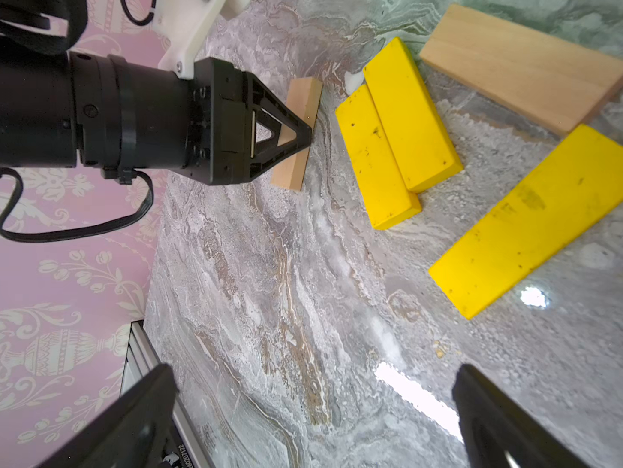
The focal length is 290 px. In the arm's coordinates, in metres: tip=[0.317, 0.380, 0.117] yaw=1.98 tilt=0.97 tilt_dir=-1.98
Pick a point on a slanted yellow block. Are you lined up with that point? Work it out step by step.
Slanted yellow block: pixel (392, 205)
Where the gripper would land if it went straight down: (438, 337)
Offset right in the picture ≈ -0.016 m
Offset up in the picture ≈ 0.072 m
Picture right, in the arm's axes = (cos(yaw), sin(yaw)) = (cos(1.98), sin(1.98)) = (-0.398, 0.917)
Picture up, in the arm's axes = (-sin(yaw), cos(yaw)) = (-0.917, -0.398)
Move = offset right × picture right + offset up × picture up = -0.016 × (-0.398, 0.917) + 0.072 × (-0.917, -0.398) = (-0.060, -0.043) m
New position = tip + move = (0.317, 0.380) + (-0.060, -0.043) = (0.257, 0.337) m
Distance to move = √((-0.060)² + (-0.043)²) = 0.074 m
Lined up (within 0.02 m)? 0.074 ≥ 0.02, so no
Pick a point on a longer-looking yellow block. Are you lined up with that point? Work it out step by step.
Longer-looking yellow block: pixel (591, 172)
Where the gripper would land if it went straight down: (438, 337)
Offset right in the picture ≈ 0.073 m
Offset up in the picture ≈ 0.070 m
Picture right, in the arm's axes = (cos(yaw), sin(yaw)) = (cos(1.98), sin(1.98)) = (-0.398, 0.917)
Picture up, in the arm's axes = (-sin(yaw), cos(yaw)) = (-0.917, -0.398)
Move = offset right × picture right + offset up × picture up = 0.073 × (-0.398, 0.917) + 0.070 × (-0.917, -0.398) = (-0.093, 0.039) m
New position = tip + move = (0.317, 0.380) + (-0.093, 0.039) = (0.224, 0.419) m
Distance to move = √((-0.093)² + 0.039²) = 0.101 m
Lined up (within 0.02 m)? 0.101 ≥ 0.02, so no
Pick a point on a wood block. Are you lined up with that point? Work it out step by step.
Wood block: pixel (543, 76)
Where the gripper would land if it went straight down: (438, 337)
Offset right in the picture ≈ 0.063 m
Offset up in the picture ≈ 0.114 m
Picture right, in the arm's axes = (cos(yaw), sin(yaw)) = (cos(1.98), sin(1.98)) = (-0.398, 0.917)
Picture up, in the arm's axes = (-sin(yaw), cos(yaw)) = (-0.917, -0.398)
Move = offset right × picture right + offset up × picture up = 0.063 × (-0.398, 0.917) + 0.114 × (-0.917, -0.398) = (-0.130, 0.012) m
New position = tip + move = (0.317, 0.380) + (-0.130, 0.012) = (0.187, 0.392) m
Distance to move = √((-0.130)² + 0.012²) = 0.131 m
Lined up (within 0.02 m)? 0.131 ≥ 0.02, so no
